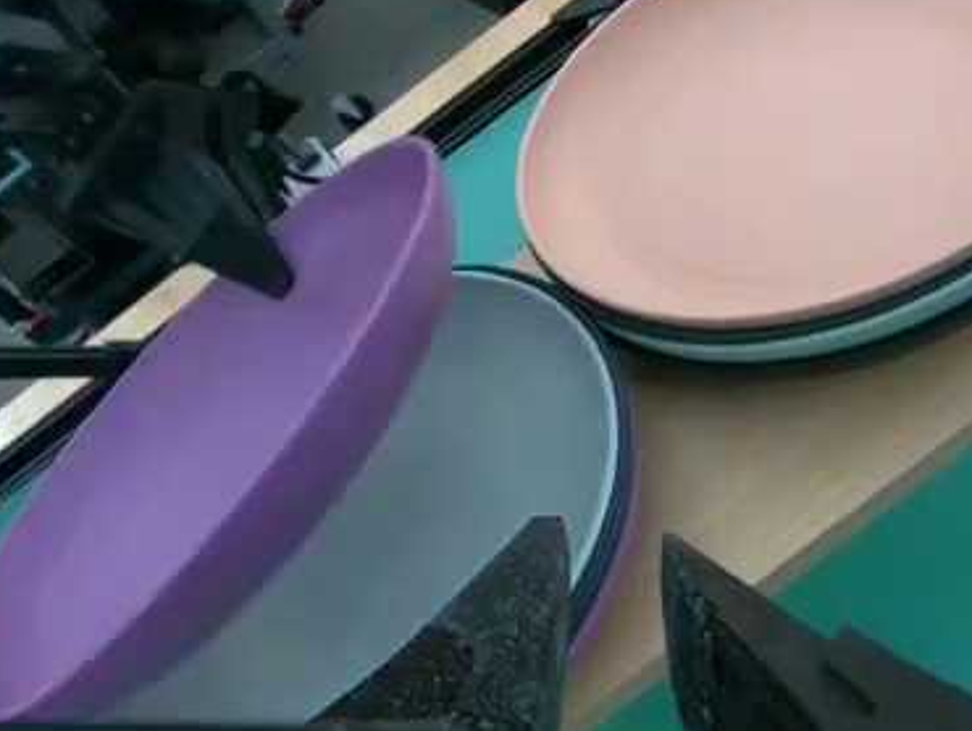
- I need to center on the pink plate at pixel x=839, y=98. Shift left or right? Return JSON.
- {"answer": "right"}
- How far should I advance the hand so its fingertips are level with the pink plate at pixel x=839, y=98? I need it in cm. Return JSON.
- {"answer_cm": 20.6}
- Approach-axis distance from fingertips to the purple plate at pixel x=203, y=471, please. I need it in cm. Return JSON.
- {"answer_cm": 18.8}
